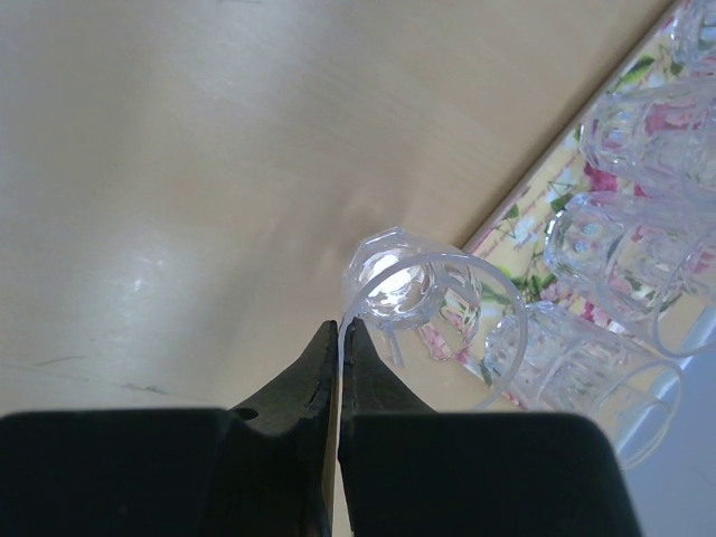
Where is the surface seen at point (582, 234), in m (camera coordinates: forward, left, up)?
(0.297, -0.150, 0.025)

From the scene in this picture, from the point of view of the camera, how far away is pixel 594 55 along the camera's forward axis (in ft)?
0.837

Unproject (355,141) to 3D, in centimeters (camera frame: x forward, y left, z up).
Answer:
(21.9, 0.2, 6.4)

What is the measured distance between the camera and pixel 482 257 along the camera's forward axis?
0.277m

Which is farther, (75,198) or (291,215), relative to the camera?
(291,215)

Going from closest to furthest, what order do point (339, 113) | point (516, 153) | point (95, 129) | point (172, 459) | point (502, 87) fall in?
1. point (172, 459)
2. point (95, 129)
3. point (339, 113)
4. point (502, 87)
5. point (516, 153)

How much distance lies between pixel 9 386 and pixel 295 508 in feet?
0.680

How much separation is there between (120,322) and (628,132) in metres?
0.318

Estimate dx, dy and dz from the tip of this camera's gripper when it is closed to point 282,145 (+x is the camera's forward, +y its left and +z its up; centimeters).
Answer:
(5.7, 3.1, 7.8)

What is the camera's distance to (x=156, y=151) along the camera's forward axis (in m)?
0.186

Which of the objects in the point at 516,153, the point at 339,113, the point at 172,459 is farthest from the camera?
the point at 516,153

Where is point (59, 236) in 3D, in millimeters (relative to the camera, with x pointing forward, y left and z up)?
(184, 126, 15)

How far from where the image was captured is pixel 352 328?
13.0 centimetres

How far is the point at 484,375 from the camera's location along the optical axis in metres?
0.315

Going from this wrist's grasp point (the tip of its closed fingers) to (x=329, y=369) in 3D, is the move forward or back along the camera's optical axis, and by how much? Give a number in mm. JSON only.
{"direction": "back", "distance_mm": 50}

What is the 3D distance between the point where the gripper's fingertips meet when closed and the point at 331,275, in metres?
0.096

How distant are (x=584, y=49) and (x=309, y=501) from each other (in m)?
0.283

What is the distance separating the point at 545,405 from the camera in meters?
0.326

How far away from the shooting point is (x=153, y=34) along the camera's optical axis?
170 millimetres

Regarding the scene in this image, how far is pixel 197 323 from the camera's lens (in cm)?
22.3

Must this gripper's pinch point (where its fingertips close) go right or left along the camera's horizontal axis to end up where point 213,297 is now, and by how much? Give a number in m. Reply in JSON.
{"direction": "left", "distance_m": 0.068}

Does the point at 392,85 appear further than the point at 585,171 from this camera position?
No

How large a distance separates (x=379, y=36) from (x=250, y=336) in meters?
0.163

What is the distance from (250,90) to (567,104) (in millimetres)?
187

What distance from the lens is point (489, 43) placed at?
227 mm

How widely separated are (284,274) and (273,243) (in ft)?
0.061
